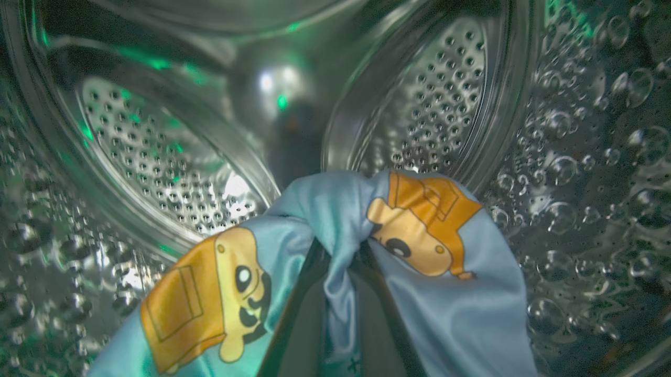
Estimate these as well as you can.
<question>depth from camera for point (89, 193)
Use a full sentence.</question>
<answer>Looking through the camera, point (89, 193) is about 22.6 centimeters away.</answer>
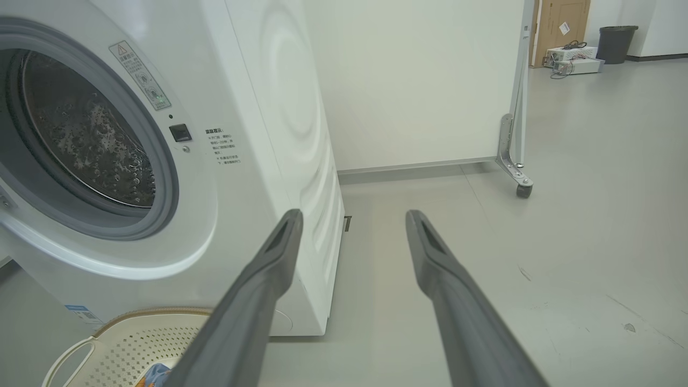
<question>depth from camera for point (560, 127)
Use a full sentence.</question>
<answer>Looking through the camera, point (560, 127) is about 128.9 centimeters away.</answer>
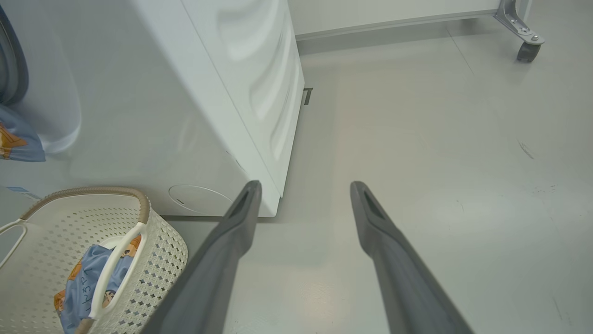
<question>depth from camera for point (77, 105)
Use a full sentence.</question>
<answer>Looking through the camera, point (77, 105) is about 23.6 centimeters away.</answer>
